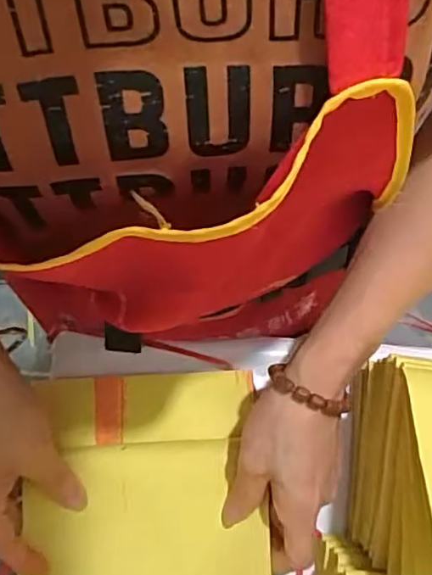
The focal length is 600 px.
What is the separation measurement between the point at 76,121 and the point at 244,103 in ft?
0.178

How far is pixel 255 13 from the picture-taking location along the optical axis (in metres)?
0.173

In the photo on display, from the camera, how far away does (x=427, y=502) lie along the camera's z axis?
282 millimetres

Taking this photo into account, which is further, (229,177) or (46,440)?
(46,440)

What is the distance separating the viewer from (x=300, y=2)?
170 millimetres

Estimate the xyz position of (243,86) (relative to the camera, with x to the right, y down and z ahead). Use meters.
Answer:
(0.009, -0.064, 0.189)

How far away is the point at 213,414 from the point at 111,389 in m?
0.074

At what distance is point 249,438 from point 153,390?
3.93 inches

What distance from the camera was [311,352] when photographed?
34.0 cm

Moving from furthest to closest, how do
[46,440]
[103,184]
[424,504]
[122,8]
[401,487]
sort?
[46,440] > [401,487] > [424,504] > [103,184] > [122,8]

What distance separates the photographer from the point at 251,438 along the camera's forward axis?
34.8 centimetres

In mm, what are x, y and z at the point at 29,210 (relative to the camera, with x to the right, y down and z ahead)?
(-71, -29, 230)

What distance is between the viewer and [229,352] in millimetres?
433

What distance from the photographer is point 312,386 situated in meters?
0.333

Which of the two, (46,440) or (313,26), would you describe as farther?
(46,440)

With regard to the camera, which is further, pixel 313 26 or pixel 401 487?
pixel 401 487

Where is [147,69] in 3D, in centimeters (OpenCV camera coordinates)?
(-2.1, -6.7, 18.4)

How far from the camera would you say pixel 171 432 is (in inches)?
16.15

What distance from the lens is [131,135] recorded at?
0.199 meters

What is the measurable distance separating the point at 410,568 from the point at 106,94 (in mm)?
259

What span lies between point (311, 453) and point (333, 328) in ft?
0.237

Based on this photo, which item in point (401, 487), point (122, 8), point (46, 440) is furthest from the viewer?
point (46, 440)
